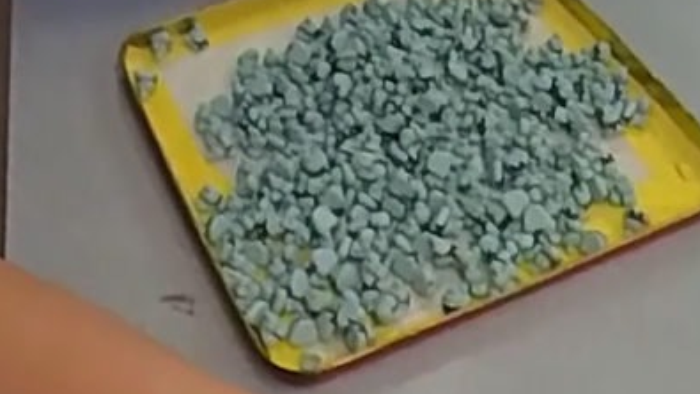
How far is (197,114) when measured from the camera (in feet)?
1.880

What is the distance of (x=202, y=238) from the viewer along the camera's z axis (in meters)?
0.521

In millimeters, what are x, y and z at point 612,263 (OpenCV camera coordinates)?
(120, 31, 508)

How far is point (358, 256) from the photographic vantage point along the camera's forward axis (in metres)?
0.505

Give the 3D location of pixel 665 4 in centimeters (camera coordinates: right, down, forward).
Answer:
(20.6, -12.5, 71.4)

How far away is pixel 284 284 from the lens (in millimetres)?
496

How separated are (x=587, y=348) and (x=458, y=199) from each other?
0.094m

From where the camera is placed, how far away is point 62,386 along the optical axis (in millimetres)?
410

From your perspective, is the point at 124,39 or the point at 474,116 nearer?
the point at 474,116

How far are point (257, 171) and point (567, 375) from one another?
17.8cm

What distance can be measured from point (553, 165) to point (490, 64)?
0.085 m

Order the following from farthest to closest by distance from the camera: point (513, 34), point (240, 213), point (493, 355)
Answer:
point (513, 34), point (240, 213), point (493, 355)

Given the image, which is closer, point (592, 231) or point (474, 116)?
point (592, 231)

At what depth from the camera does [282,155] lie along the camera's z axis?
54.6cm

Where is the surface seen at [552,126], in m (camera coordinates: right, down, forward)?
(0.102, -0.035, 0.556)

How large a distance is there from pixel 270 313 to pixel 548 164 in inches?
6.05

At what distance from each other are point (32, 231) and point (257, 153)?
0.398ft

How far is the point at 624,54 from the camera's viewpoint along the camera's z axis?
59.1cm

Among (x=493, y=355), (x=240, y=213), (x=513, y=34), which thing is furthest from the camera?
(x=513, y=34)

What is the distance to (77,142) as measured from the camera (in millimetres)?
597

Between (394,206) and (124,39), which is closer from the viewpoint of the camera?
(394,206)

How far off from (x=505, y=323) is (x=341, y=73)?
0.548ft

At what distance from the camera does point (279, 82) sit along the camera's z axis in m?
0.587
